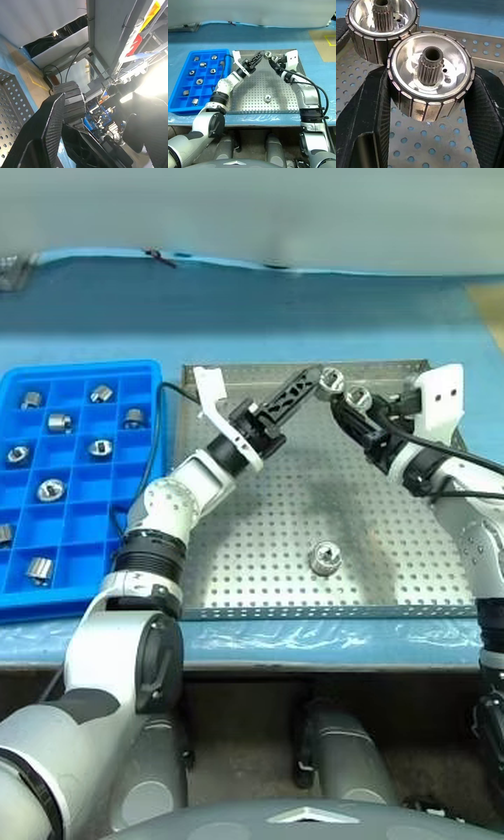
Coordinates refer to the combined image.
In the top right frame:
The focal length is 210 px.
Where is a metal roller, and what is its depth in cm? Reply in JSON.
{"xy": [430, 75], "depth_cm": 8.1}
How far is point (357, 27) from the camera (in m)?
0.095
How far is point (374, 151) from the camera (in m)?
0.061
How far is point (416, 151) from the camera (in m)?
0.198
